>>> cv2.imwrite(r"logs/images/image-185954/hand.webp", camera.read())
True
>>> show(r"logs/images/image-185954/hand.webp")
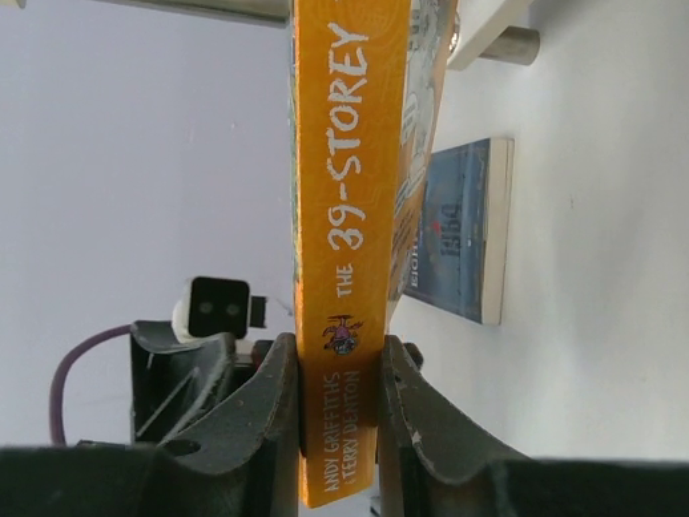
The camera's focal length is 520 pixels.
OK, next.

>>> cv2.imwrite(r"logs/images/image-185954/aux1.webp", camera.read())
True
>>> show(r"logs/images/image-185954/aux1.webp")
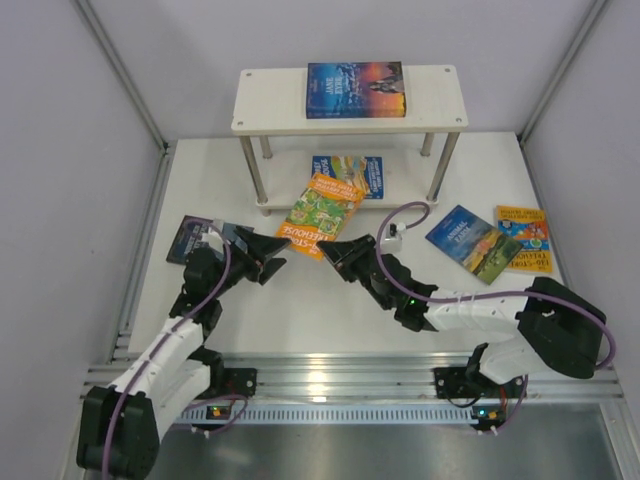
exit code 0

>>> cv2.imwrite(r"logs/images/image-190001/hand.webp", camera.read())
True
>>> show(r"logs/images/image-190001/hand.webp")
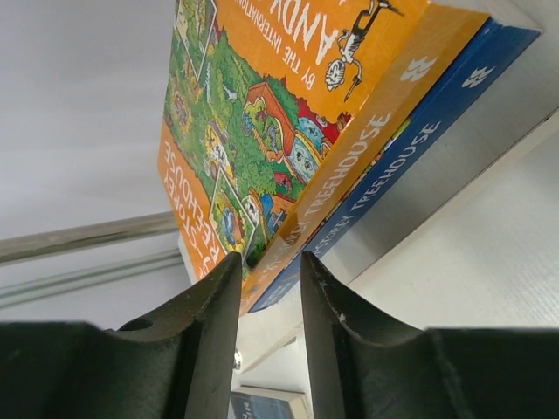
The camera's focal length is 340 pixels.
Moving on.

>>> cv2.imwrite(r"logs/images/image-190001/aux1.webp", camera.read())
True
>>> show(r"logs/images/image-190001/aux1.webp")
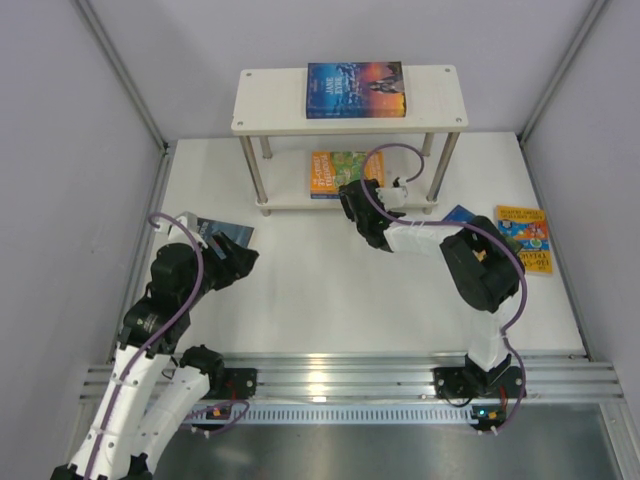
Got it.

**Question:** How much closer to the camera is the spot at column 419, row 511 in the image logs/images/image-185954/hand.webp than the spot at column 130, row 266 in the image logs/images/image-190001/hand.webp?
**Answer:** 67.6 centimetres

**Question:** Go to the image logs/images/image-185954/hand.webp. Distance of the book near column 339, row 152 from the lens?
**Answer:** 10.2 centimetres

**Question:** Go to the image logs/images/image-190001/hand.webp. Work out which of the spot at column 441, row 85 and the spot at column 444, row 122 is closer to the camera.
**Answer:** The spot at column 441, row 85

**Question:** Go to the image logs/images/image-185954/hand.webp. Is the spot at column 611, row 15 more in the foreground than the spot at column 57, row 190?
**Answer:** Yes

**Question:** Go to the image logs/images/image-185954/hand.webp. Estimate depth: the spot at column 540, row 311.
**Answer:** 35.9 centimetres

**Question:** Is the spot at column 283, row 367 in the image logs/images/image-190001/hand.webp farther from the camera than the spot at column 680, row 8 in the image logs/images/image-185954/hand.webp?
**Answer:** Yes

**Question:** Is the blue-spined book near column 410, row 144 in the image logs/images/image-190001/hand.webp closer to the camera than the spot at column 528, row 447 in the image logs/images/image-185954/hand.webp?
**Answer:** Yes

